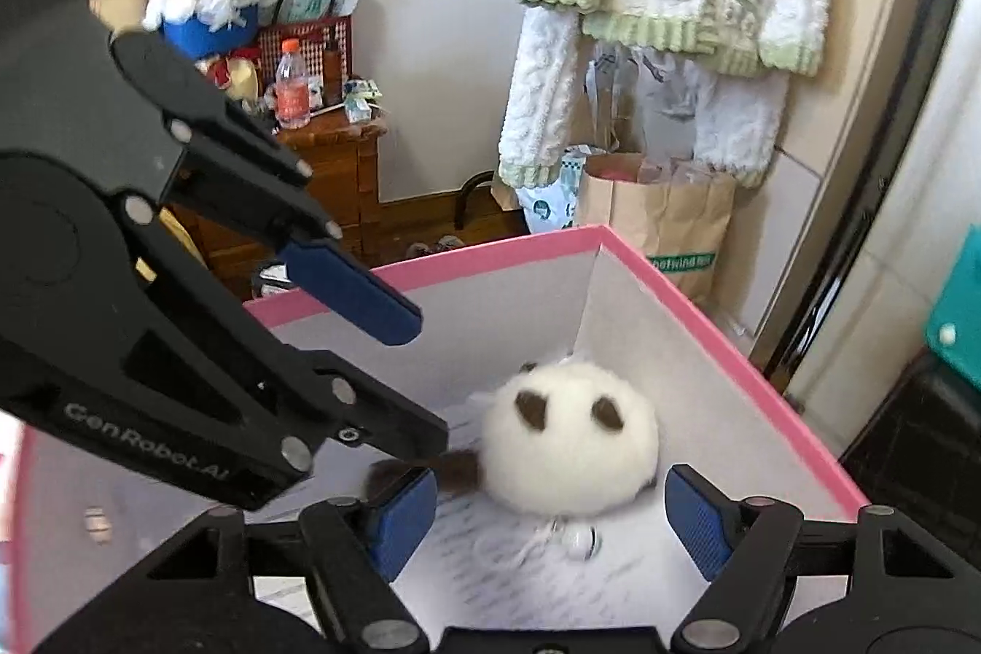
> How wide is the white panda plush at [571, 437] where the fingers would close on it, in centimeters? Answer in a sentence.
In reality, the white panda plush at [571, 437] is 8.1cm wide.
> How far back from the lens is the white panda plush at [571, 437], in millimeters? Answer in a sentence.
From the lens, the white panda plush at [571, 437] is about 233mm away.
